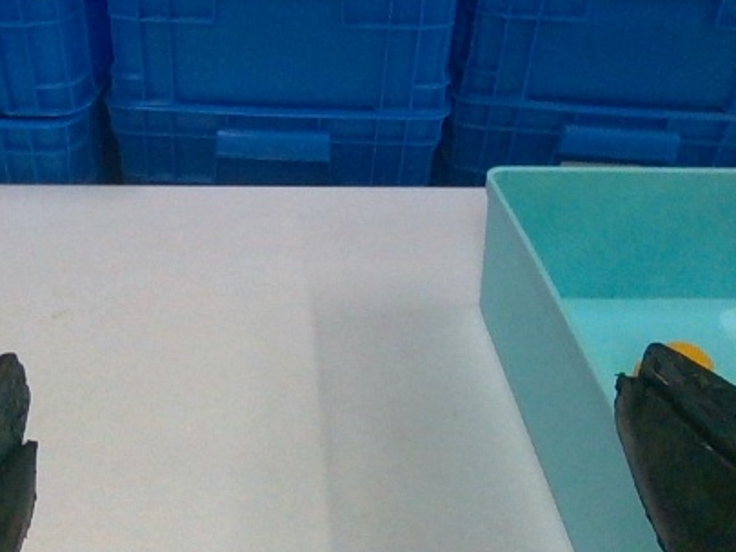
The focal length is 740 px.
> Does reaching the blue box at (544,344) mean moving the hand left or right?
For the blue box at (544,344), it's right.
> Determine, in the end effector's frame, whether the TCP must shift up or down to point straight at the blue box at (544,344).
It's down in the gripper's frame.
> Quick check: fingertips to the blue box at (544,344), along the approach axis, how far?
0.199 m in the pointing direction.
